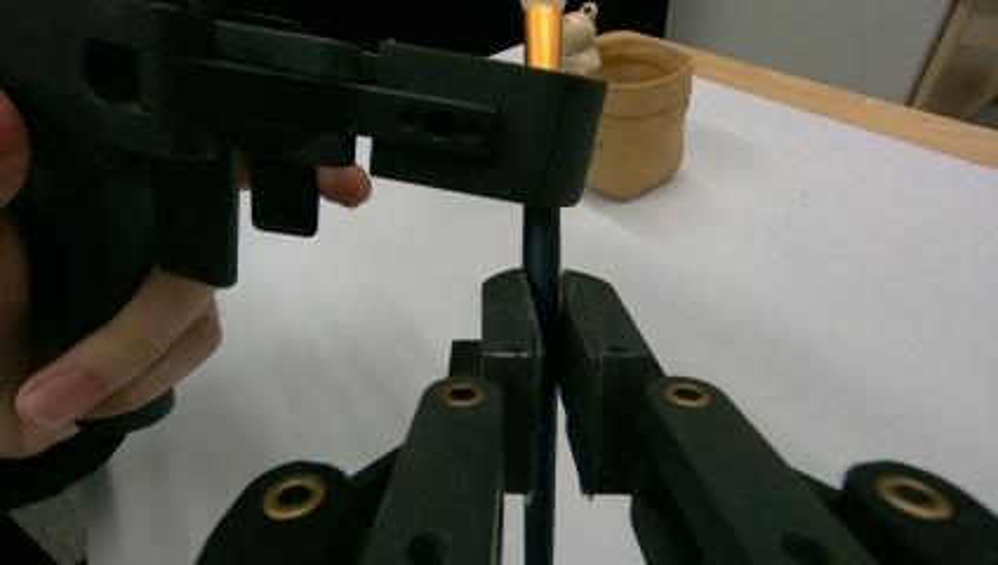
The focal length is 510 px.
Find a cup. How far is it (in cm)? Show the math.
Position in the image: (646, 69)
Opposite edges: (629, 197), (644, 36)
Apparent size = sqrt((644 - 629)^2 + (197 - 36)^2) = 162 px
Physical size ≈ 10.2 cm
Distance = focal length * physical size / apparent size = 510 * 10.2 / 162 = 32.1 cm
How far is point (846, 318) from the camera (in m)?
0.241
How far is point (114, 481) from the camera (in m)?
0.222
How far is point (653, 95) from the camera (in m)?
0.279
